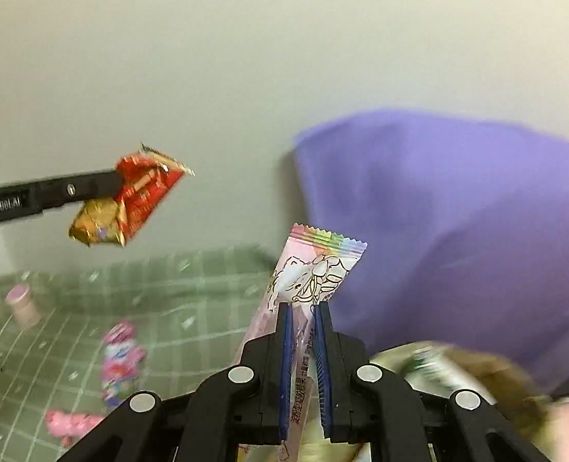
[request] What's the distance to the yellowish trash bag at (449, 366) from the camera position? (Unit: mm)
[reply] About 234 mm.
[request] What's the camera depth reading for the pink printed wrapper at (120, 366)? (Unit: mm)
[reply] About 384 mm.
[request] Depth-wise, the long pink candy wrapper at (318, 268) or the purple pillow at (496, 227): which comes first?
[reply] The long pink candy wrapper.
